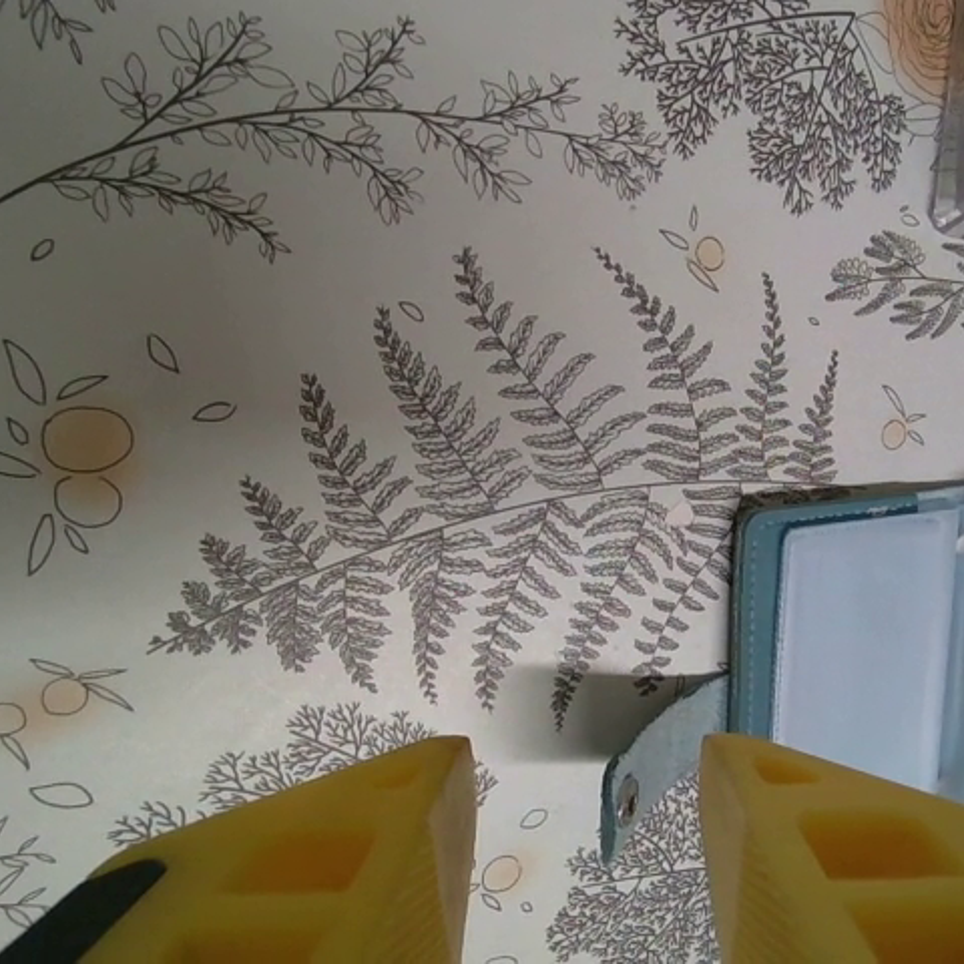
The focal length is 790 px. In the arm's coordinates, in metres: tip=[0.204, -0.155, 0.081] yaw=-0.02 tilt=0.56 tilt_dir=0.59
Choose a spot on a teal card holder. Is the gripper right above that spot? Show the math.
Teal card holder: pixel (952, 641)
Spot straight below the gripper: (424, 615)
Error right in the image ≈ 0.147 m
Error up in the image ≈ -0.029 m
Image right, in the arm's axes = (cos(yaw), sin(yaw)) = (cos(-0.02), sin(-0.02)) = (1.000, -0.020)
Image up, in the arm's axes = (-sin(yaw), cos(yaw)) = (0.020, 1.000)
Move = error right × image right + error up × image up = 0.147 × (1.000, -0.020) + (-0.029) × (0.020, 1.000) = (0.146, -0.032) m
New position = tip + move = (0.204, -0.155) + (0.146, -0.032) = (0.350, -0.187) m
Length of the move = √(0.146² + (-0.032)²) = 0.149 m
Lined up (within 0.02 m)? 0.149 ≥ 0.02, so no
